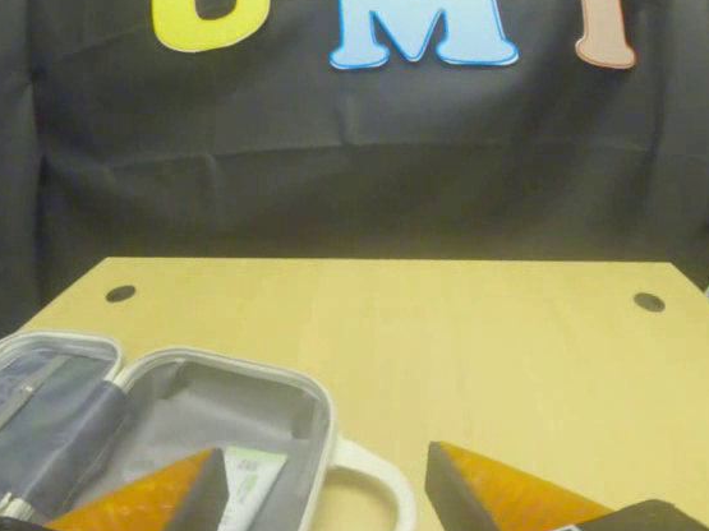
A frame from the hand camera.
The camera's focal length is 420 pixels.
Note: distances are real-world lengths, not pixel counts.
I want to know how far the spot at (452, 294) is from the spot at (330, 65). Approx. 48.9 centimeters.
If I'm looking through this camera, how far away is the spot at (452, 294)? Approx. 55.6 centimeters.
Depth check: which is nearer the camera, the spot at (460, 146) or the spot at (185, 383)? The spot at (185, 383).
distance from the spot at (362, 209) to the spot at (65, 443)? Approx. 63.0 centimeters.
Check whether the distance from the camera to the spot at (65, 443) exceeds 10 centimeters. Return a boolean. True
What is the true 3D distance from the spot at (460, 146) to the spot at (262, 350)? Approx. 50.6 centimeters.
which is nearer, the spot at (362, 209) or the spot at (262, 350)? The spot at (262, 350).
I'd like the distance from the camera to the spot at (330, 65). Approx. 64.7 centimeters.
